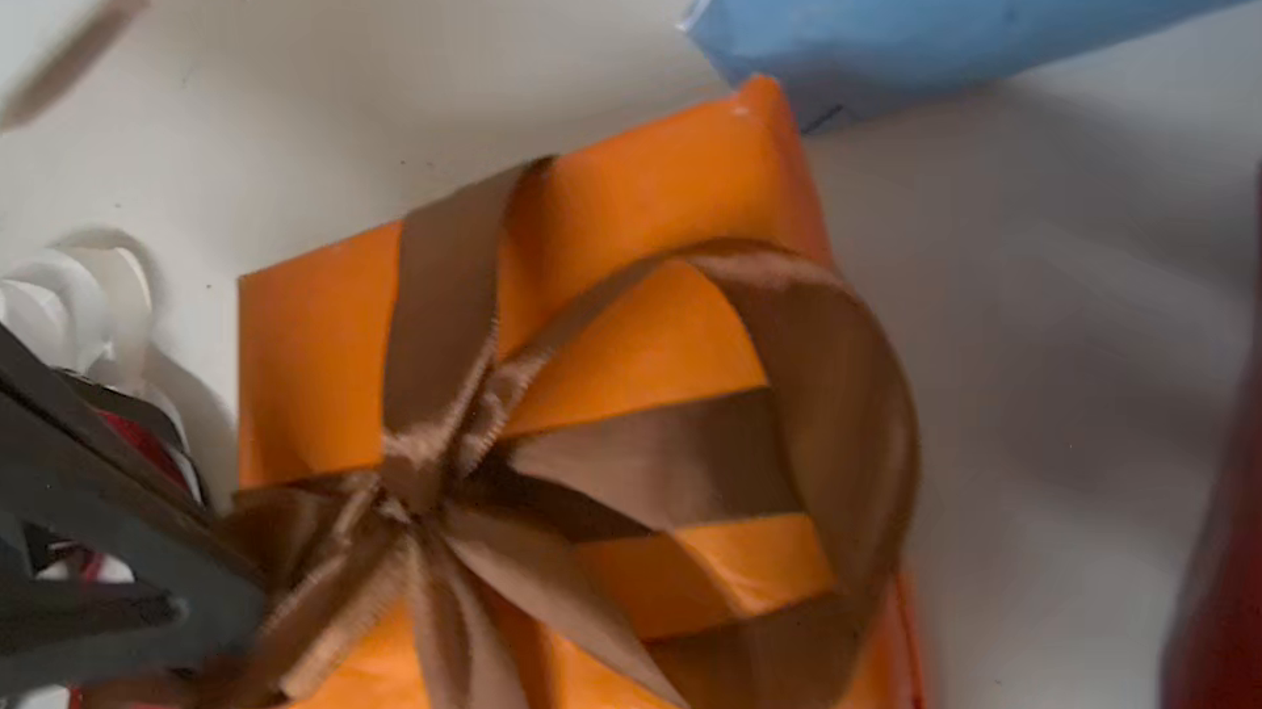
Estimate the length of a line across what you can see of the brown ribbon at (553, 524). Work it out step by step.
Real span: about 8.6 cm
Endpoints: (384, 424), (840, 696)
Span in the image = sqrt((840 - 384)^2 + (696 - 424)^2) = 531 px
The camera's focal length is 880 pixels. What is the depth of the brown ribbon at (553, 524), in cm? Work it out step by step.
Depth = focal length * real span / span in the image = 880 * 8.6 / 531 = 14.3 cm
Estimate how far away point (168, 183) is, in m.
0.351
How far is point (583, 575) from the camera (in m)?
0.148
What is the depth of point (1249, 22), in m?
0.200
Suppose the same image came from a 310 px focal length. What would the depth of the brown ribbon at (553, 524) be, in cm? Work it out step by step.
Depth = focal length * real span / span in the image = 310 * 8.6 / 531 = 5.0 cm
